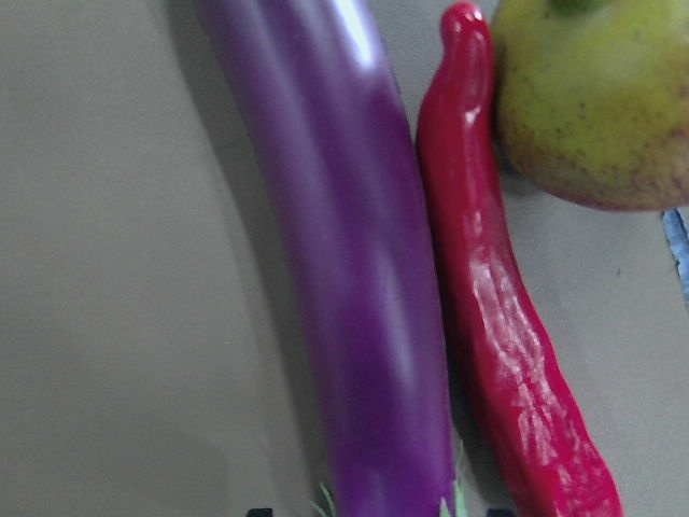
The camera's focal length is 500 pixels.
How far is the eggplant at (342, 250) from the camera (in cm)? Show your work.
True size ~ 3.9 cm
Endpoints: (291, 265), (428, 227)
Size in pixels = sqrt((428 - 291)**2 + (265 - 227)**2) = 142 px
Distance from the camera = focal length * true size / size in pixels = 500 * 3.9 / 142 = 13.7 cm
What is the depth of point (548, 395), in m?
0.154
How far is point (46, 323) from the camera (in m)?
0.147
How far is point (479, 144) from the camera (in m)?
0.143
